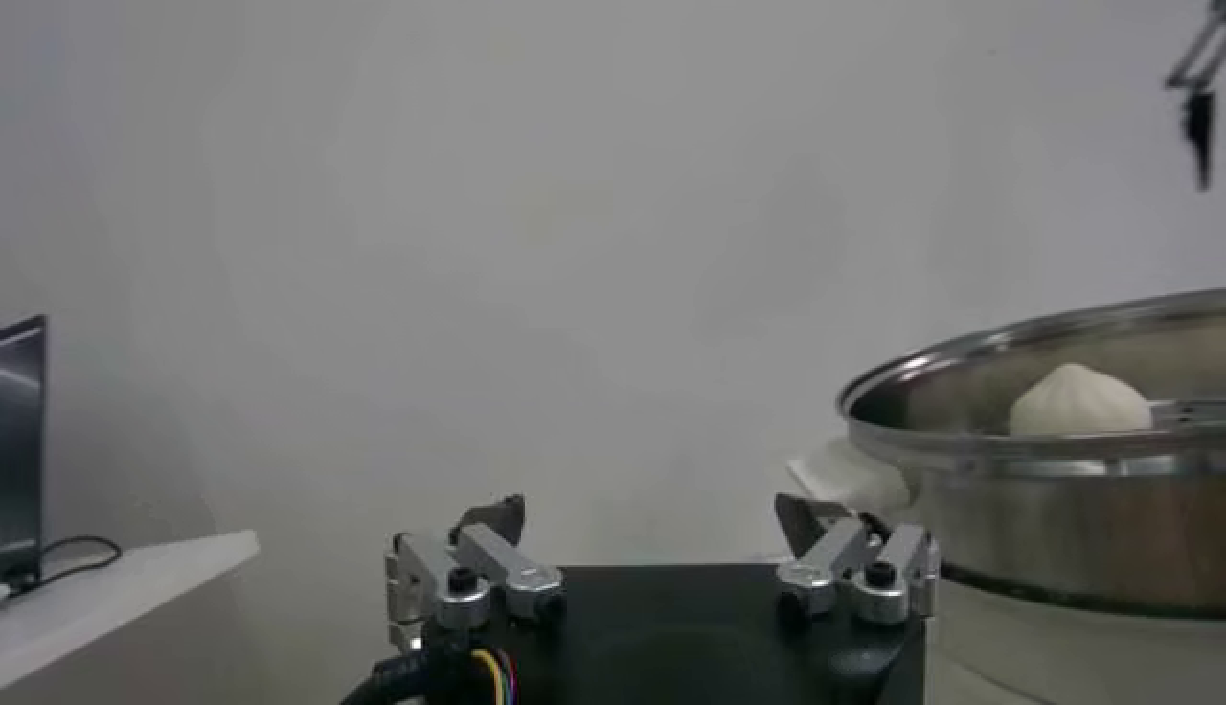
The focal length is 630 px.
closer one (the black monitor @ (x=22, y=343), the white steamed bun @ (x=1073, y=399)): The white steamed bun.
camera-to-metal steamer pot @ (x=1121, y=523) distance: 0.24m.
